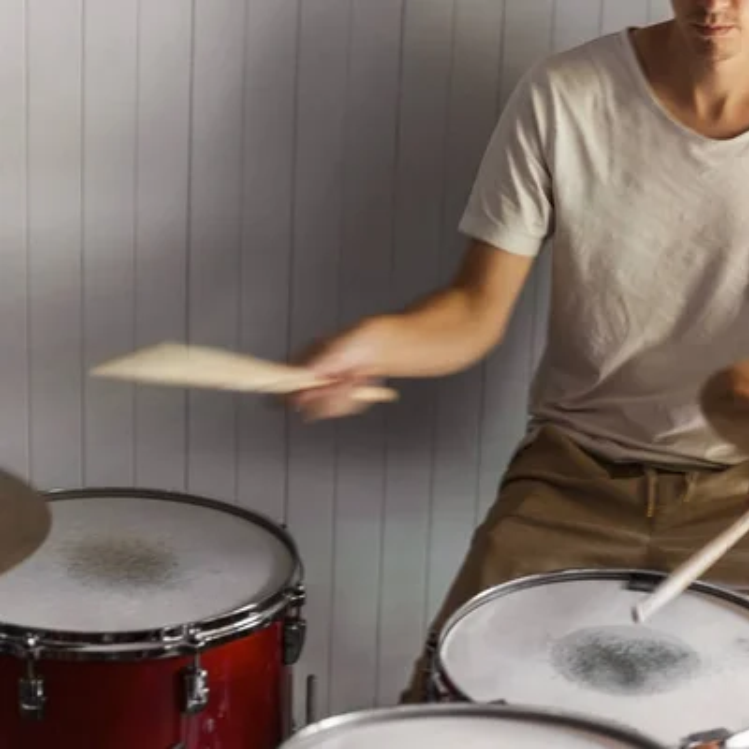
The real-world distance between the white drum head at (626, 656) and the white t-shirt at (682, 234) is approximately 0.63 m.
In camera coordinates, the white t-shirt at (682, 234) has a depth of 2.74 m.
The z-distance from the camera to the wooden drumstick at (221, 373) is 2.28 m.
